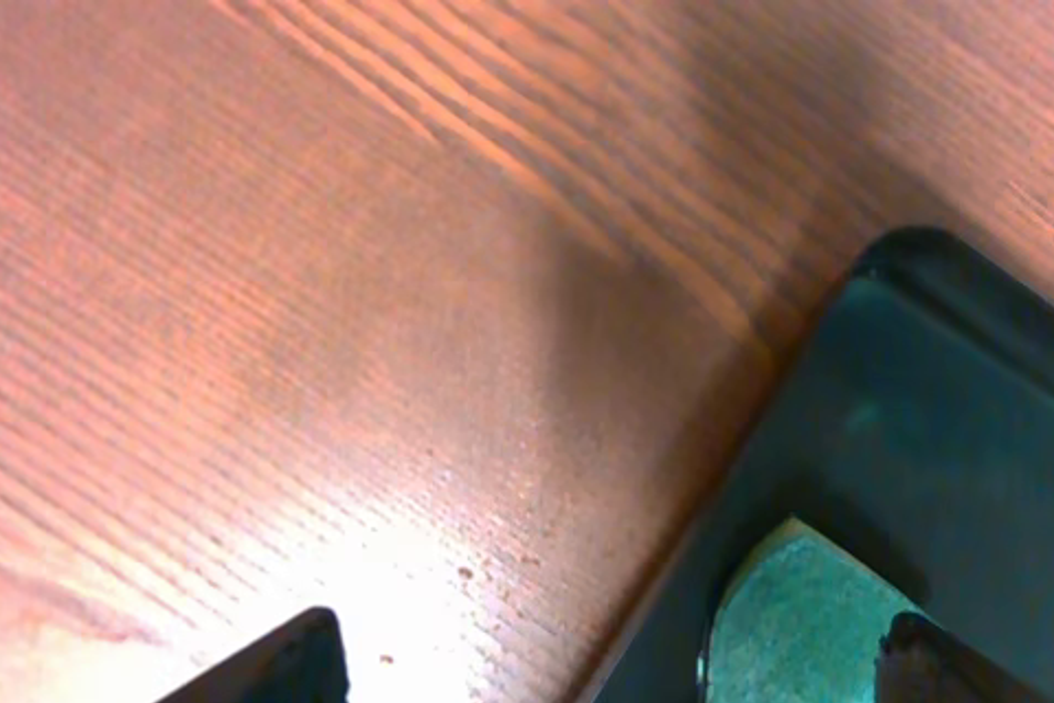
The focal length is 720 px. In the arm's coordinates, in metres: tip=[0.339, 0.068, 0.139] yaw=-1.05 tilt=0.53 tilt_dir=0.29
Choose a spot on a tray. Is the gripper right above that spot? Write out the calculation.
Tray: at (960, 440)
Where the gripper would land: (550, 519)
Offset right in the picture ≈ 0.149 m
Offset up in the picture ≈ 0.028 m
Picture right, in the arm's axes = (cos(yaw), sin(yaw)) = (cos(-1.05), sin(-1.05)) = (0.498, -0.867)
Picture up, in the arm's axes = (-sin(yaw), cos(yaw)) = (0.867, 0.498)
Move = offset right × picture right + offset up × picture up = 0.149 × (0.498, -0.867) + 0.028 × (0.867, 0.498) = (0.098, -0.115) m
Target = tip + move = (0.339, 0.068) + (0.098, -0.115) = (0.437, -0.047) m
Length of the move = √(0.098² + (-0.115)²) = 0.151 m
Lined up (within 0.02 m)? 0.151 ≥ 0.02, so no
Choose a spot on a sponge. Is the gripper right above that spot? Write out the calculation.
Sponge: at (787, 657)
Where the gripper would land: (550, 519)
Offset right in the picture ≈ 0.073 m
Offset up in the picture ≈ -0.041 m
Picture right, in the arm's axes = (cos(yaw), sin(yaw)) = (cos(-1.05), sin(-1.05)) = (0.498, -0.867)
Picture up, in the arm's axes = (-sin(yaw), cos(yaw)) = (0.867, 0.498)
Move = offset right × picture right + offset up × picture up = 0.073 × (0.498, -0.867) + (-0.041) × (0.867, 0.498) = (0.001, -0.084) m
Target = tip + move = (0.339, 0.068) + (0.001, -0.084) = (0.340, -0.016) m
Length of the move = √(0.001² + (-0.084)²) = 0.084 m
Lined up (within 0.02 m)? 0.084 ≥ 0.02, so no
